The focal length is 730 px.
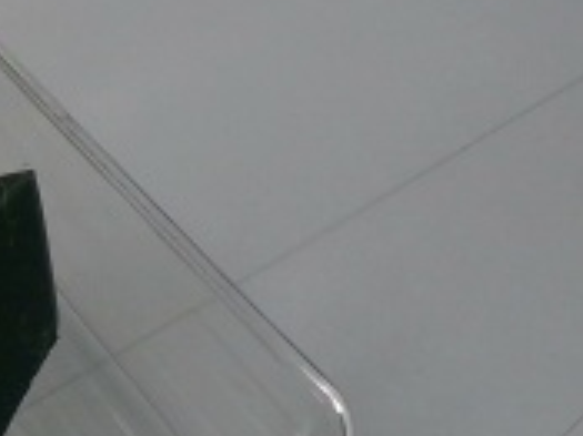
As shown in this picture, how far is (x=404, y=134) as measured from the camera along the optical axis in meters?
0.263

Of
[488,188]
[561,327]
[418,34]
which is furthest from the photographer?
[418,34]

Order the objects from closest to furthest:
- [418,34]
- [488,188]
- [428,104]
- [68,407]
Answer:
1. [68,407]
2. [488,188]
3. [428,104]
4. [418,34]

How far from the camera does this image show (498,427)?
0.183 m

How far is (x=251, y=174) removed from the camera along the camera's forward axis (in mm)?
240

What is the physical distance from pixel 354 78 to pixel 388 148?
42 millimetres

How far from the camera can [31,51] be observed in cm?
27.5

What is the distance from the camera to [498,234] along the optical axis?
0.233 metres

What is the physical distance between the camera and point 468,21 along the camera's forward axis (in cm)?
32.2

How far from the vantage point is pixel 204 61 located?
0.923 ft

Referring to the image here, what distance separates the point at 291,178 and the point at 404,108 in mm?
61

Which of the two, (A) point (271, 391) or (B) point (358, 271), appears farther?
(B) point (358, 271)

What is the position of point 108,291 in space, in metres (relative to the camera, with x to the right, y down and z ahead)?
(-0.051, 0.021, 0.201)

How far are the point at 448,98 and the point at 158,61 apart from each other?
111 mm

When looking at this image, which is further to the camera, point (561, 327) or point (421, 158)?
point (421, 158)

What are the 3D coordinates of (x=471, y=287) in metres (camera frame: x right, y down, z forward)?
(0.054, 0.021, 0.216)

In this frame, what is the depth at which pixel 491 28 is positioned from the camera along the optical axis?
0.321 m

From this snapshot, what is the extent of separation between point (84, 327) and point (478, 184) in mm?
138

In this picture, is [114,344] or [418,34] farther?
[418,34]

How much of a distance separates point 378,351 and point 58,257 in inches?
3.71

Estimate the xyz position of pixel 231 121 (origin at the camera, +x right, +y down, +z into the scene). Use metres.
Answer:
(-0.021, -0.034, 0.259)

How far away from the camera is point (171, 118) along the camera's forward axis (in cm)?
25.6
